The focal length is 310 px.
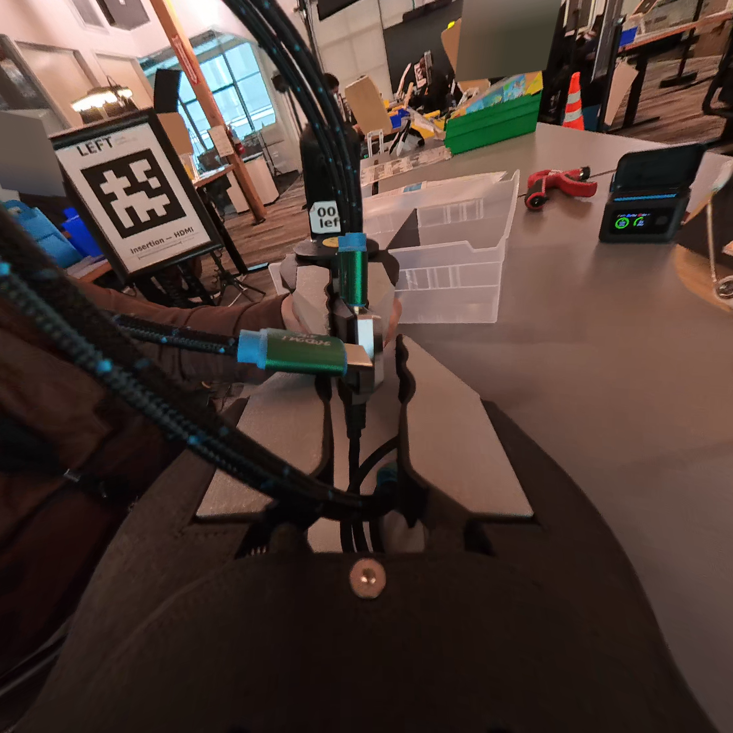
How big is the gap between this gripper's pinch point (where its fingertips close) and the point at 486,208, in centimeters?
39.1

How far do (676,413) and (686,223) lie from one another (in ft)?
0.429

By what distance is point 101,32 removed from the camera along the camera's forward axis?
4.184 meters

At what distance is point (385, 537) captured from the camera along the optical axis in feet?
0.693

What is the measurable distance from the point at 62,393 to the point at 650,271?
0.668 m

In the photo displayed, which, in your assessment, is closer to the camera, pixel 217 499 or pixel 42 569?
pixel 217 499

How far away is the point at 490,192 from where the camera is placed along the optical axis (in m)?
0.423

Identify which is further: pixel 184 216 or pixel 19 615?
pixel 184 216

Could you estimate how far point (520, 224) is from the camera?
51.9cm

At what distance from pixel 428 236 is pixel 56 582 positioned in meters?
0.605

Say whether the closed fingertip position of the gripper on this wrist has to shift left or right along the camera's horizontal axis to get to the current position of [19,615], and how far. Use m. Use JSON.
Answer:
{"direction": "left", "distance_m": 0.306}

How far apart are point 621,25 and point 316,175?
1791mm

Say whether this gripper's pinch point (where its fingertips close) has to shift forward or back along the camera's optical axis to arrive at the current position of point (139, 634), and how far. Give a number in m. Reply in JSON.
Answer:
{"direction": "back", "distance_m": 0.109}

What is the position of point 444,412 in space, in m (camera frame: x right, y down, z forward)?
(0.023, 0.013, 0.089)

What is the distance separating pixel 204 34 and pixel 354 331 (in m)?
7.430

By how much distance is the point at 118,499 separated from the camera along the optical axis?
0.359 meters

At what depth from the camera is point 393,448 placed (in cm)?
26.1

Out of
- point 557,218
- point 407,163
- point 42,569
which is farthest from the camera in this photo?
point 407,163

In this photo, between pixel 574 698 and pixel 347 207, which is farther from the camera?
pixel 347 207

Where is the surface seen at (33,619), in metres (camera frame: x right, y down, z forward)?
(-0.300, 0.228, 0.277)

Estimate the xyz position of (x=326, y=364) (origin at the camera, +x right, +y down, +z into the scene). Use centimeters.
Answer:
(-1.2, -0.1, 9.5)

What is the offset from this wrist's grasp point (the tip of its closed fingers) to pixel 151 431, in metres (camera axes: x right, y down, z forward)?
(-0.290, 0.102, 0.263)

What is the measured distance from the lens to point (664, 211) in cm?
35.3

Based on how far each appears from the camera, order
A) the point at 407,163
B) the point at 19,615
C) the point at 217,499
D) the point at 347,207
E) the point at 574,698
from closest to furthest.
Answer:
the point at 574,698, the point at 217,499, the point at 347,207, the point at 19,615, the point at 407,163

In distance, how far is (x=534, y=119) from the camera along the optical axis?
97.3cm

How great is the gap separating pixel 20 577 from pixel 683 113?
208.82 inches

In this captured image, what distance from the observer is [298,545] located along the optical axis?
0.057 m
